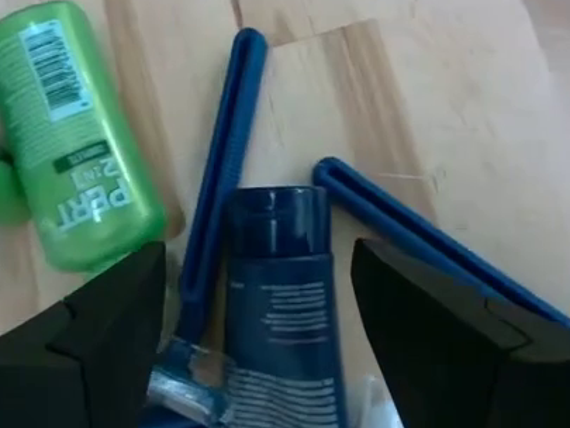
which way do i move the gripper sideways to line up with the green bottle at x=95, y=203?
Left.
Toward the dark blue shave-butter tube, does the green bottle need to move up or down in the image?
Down.
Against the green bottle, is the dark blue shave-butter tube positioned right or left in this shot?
Right.
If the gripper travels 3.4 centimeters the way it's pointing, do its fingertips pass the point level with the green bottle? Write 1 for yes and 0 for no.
1
